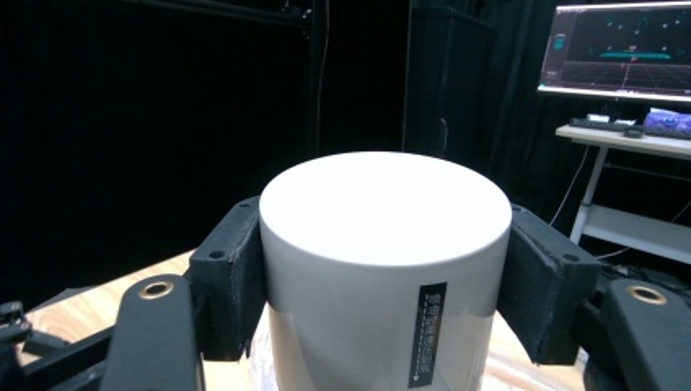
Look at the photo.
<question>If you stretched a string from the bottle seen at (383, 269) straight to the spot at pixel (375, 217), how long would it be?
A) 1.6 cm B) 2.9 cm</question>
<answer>A</answer>
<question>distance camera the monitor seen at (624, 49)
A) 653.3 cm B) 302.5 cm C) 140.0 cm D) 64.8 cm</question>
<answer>C</answer>
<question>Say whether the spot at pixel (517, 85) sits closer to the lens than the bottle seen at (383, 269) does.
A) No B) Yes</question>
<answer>A</answer>
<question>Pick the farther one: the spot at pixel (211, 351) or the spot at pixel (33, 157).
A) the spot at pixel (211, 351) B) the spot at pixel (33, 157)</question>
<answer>B</answer>
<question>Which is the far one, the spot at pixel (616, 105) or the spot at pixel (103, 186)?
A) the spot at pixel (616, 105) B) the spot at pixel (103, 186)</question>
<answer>A</answer>
